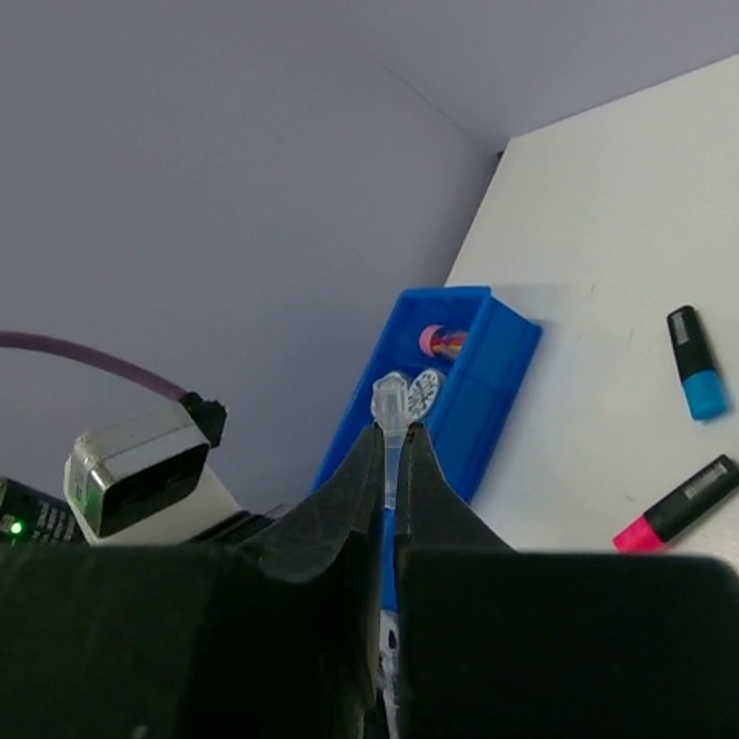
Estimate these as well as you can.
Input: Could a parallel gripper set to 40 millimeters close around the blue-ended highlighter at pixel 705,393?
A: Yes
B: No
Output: A
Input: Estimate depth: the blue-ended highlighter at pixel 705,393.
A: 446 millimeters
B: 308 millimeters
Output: A
